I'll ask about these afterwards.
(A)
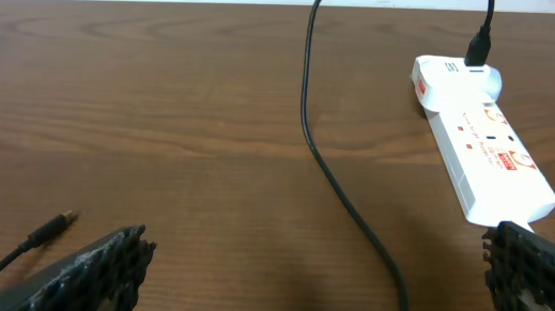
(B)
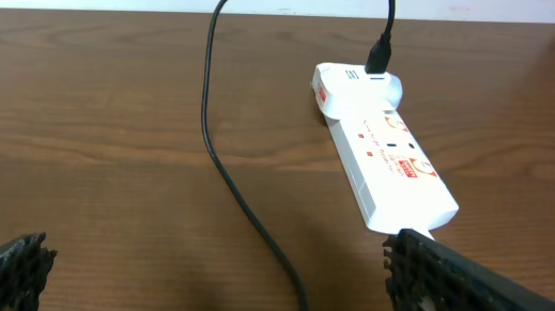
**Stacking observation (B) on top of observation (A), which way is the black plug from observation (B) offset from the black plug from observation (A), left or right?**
left

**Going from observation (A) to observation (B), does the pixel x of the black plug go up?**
no

